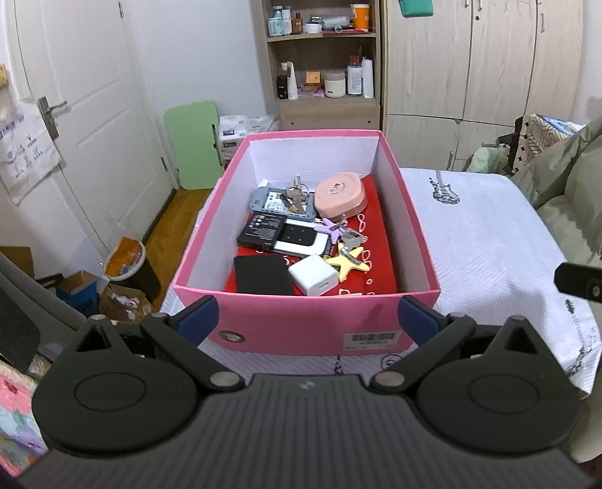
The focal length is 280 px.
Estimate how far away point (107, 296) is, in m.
0.99
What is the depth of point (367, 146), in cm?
41.1
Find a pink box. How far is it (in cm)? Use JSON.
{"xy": [278, 325], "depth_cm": 21.9}
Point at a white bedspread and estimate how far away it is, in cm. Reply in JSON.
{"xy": [496, 257], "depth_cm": 33.9}
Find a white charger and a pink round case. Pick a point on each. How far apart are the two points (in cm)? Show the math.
White charger: at (312, 274), depth ≈ 31.0 cm
Pink round case: at (339, 199), depth ≈ 38.1 cm
Offset in the image plane ≈ 10.0 cm
Depth offset = 38.1 - 31.0 = 7.1 cm
Total distance = √(offset in the image plane² + depth offset²) = √(10.0² + 7.1²) = 12.3 cm
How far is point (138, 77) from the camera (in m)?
1.29
